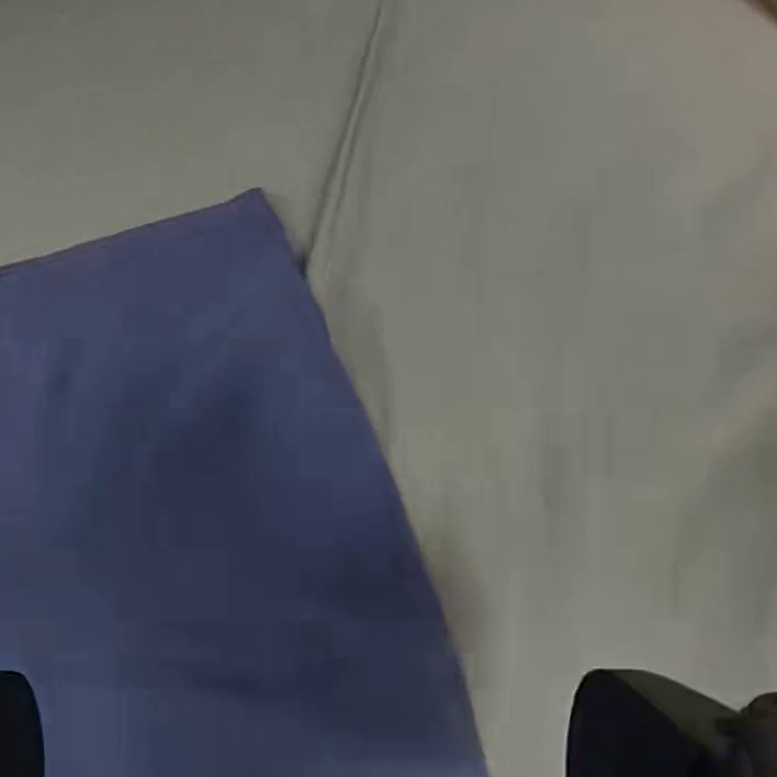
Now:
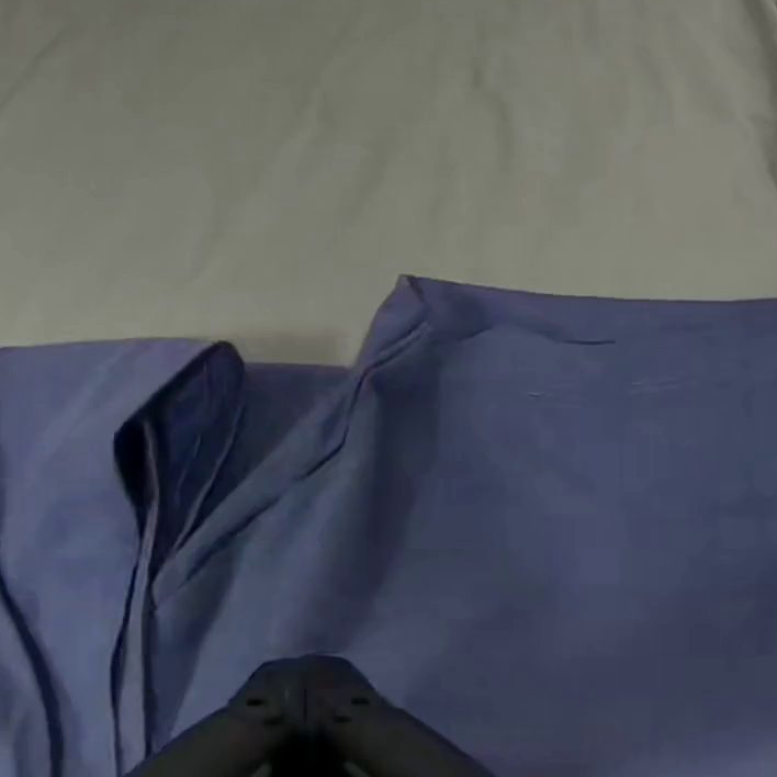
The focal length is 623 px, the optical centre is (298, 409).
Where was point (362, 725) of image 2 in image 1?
on the gripper
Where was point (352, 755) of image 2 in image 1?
on the gripper
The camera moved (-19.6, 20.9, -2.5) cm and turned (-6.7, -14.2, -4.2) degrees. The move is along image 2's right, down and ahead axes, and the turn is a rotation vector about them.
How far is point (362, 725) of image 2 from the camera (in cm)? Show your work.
Match in image 1: it moves with the camera, so can't triangulate
Depth ≈ 8.0 cm
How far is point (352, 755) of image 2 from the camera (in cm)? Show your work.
Match in image 1: it moves with the camera, so can't triangulate
Depth ≈ 7.5 cm
